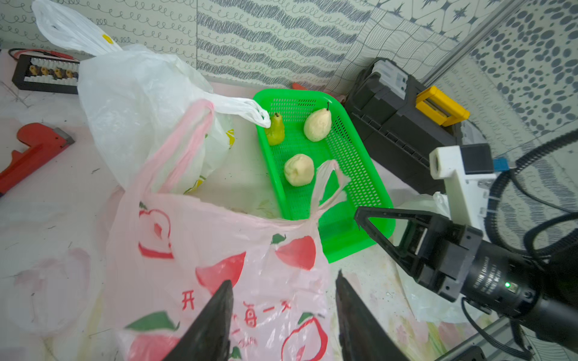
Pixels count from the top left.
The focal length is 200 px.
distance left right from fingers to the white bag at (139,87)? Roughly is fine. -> left by 0.18 m
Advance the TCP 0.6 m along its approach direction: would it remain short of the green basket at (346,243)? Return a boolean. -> false
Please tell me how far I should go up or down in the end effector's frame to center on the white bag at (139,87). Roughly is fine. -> up by 0.07 m
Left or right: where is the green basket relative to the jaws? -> right
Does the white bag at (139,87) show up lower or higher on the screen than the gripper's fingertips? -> higher
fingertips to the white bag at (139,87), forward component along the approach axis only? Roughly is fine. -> 0.21 m
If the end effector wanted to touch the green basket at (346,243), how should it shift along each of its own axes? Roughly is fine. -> right by 0.12 m; down by 0.20 m; forward by 0.24 m
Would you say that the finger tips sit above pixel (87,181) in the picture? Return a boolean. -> false
